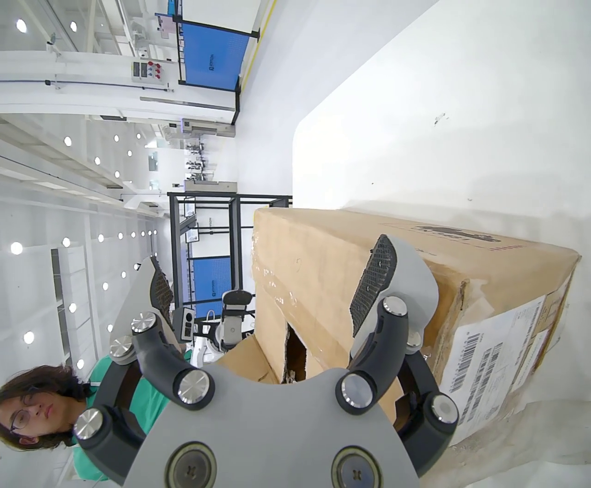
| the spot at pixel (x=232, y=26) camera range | 278.4cm |
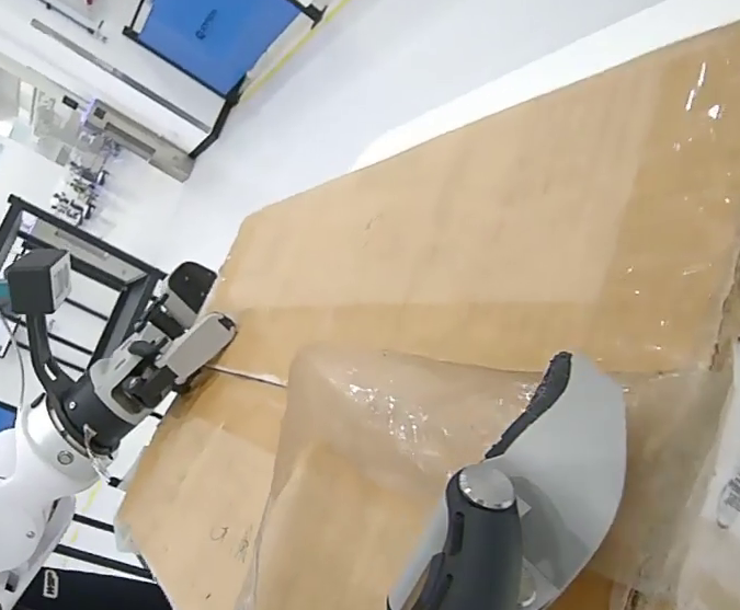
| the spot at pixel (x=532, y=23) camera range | 175.1cm |
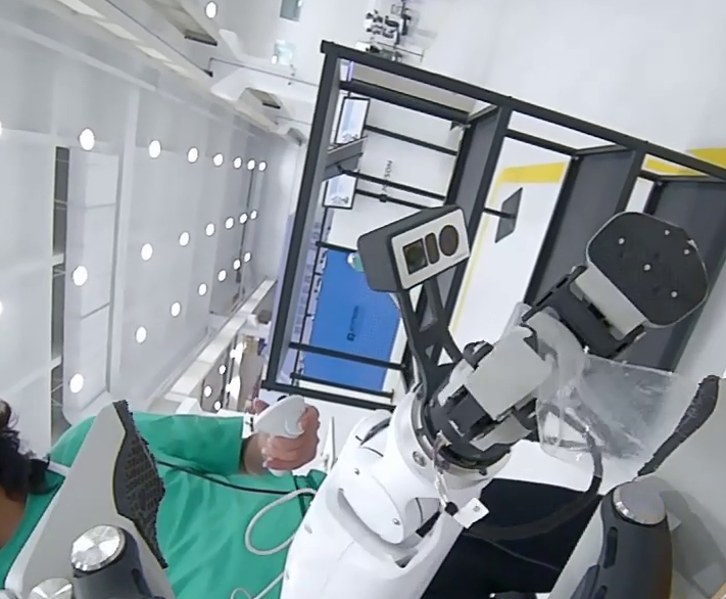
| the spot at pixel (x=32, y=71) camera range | 438.1cm |
